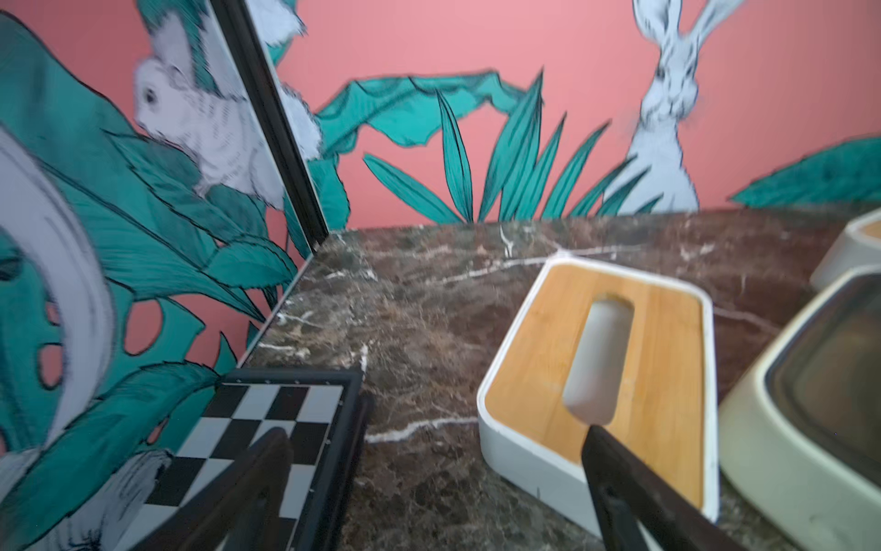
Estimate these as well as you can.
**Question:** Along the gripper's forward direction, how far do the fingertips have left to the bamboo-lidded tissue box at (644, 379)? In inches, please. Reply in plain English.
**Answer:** Along the gripper's pointing direction, the bamboo-lidded tissue box at (644, 379) lies ahead of the fingertips by 3.3 in.

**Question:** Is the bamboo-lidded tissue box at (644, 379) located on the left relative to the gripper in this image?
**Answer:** No

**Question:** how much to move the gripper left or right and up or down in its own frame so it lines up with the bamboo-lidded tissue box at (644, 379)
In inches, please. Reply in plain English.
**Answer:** The sideways and vertical offset from the gripper's axis to the bamboo-lidded tissue box at (644, 379) is 5.3 in to the right and 2.4 in down.

